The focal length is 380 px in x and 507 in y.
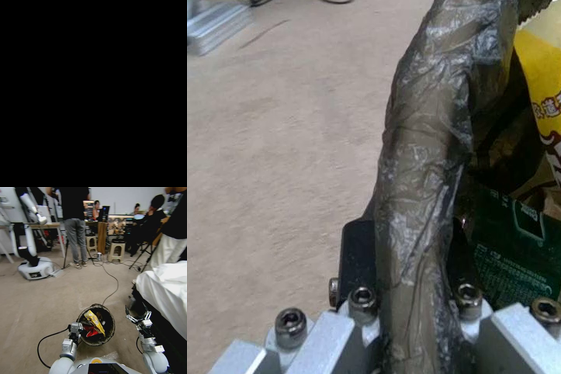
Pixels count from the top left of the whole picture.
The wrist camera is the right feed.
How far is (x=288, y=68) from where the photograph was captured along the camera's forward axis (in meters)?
1.044

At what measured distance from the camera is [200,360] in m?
0.498

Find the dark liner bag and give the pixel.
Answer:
(429, 131)

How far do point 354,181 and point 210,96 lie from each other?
1.544 ft

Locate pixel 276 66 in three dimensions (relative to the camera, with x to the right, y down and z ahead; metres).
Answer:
(-0.274, -0.253, 1.054)

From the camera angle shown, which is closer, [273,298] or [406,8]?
[273,298]

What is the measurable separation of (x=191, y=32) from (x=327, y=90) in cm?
49.5

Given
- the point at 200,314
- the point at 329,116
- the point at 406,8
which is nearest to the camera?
the point at 200,314

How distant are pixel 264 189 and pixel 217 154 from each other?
0.154 m

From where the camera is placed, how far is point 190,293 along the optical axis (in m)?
0.567

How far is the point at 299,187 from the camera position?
28.15 inches

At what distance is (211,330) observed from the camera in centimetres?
52.6

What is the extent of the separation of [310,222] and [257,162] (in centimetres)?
19.4

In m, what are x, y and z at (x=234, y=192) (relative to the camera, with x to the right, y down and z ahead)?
(-0.265, 0.008, 0.714)

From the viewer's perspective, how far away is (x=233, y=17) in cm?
122.3

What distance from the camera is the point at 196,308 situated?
550mm

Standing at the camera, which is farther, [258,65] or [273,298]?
[258,65]

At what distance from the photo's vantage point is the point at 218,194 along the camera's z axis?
28.01 inches
